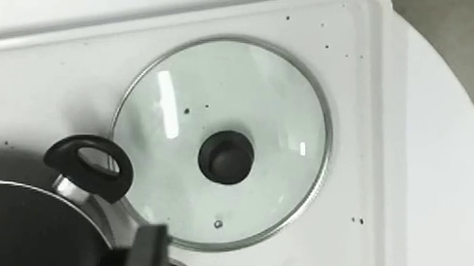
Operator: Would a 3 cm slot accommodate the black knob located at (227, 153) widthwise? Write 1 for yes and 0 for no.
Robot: 0
